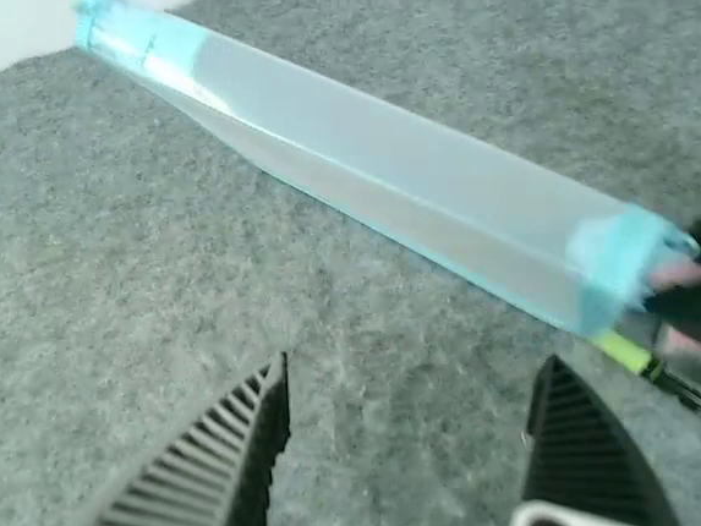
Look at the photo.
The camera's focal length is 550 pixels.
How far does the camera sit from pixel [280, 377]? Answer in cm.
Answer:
11.6
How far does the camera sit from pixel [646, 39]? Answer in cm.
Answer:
26.3
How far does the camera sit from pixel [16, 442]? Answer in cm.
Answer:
23.7
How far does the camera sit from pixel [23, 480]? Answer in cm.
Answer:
22.8
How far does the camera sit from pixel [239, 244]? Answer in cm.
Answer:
26.0
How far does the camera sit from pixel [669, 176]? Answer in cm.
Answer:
23.3
